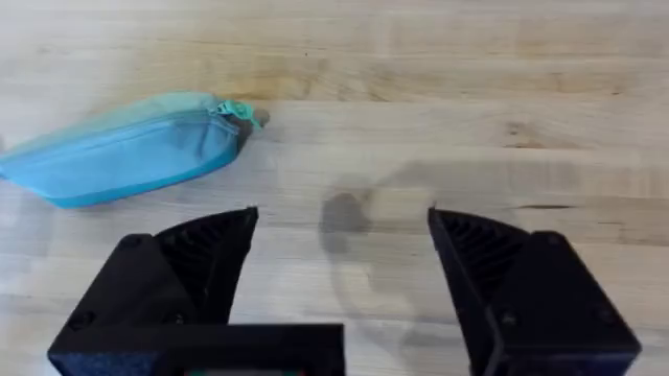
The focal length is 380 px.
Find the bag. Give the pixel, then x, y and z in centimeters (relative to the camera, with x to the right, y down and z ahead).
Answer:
(124, 157), at (-19.5, -2.3, 34.7)

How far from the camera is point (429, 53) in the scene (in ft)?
1.31

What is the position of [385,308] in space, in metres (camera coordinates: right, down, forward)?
(0.046, 0.129, 0.391)

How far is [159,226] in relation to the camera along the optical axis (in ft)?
1.39

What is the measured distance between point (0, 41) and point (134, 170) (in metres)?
0.27

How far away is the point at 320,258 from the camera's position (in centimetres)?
40.1

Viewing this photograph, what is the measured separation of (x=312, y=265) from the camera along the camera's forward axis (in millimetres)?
401

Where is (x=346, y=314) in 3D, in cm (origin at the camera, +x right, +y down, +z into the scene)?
(0.7, 13.7, 39.5)

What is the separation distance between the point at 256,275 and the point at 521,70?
0.35m

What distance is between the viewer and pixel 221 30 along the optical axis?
42.5 centimetres

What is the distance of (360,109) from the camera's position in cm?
40.4

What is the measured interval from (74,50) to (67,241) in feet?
0.73

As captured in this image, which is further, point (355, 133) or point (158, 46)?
point (158, 46)

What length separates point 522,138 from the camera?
38.4 cm

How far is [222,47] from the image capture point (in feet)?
1.39

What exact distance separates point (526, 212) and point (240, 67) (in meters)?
0.34

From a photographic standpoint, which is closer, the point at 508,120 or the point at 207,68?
the point at 508,120
